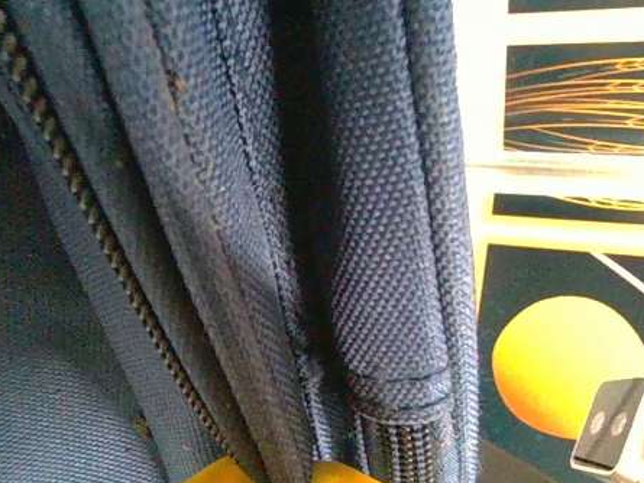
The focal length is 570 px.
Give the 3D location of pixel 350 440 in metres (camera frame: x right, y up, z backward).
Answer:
(0.004, -0.031, -0.086)

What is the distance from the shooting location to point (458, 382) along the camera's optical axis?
0.261ft

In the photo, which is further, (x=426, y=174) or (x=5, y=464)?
(x=5, y=464)

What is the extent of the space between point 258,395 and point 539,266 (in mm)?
767

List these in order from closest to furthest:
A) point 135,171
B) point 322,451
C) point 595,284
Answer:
point 135,171 < point 322,451 < point 595,284

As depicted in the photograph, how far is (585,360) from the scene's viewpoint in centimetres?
72.0

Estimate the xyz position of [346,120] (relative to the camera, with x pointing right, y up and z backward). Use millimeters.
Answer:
(3, 13, -65)

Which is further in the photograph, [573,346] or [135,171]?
[573,346]

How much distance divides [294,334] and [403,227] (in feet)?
0.07

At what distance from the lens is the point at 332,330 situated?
0.261 ft

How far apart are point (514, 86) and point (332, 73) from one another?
66.8 cm

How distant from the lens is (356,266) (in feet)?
0.24

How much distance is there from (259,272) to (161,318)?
13 mm

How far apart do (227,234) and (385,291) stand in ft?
0.07

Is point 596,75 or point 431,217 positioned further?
point 596,75

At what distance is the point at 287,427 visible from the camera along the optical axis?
2.84 inches

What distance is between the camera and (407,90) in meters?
0.06

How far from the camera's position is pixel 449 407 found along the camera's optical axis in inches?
3.14

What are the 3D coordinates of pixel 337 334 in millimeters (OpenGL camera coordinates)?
(2, -13, -79)

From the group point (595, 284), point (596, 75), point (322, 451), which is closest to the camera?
point (322, 451)

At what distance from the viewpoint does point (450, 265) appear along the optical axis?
0.238 ft

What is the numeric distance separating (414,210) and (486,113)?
704 millimetres

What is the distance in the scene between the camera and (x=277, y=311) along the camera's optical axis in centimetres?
7.0
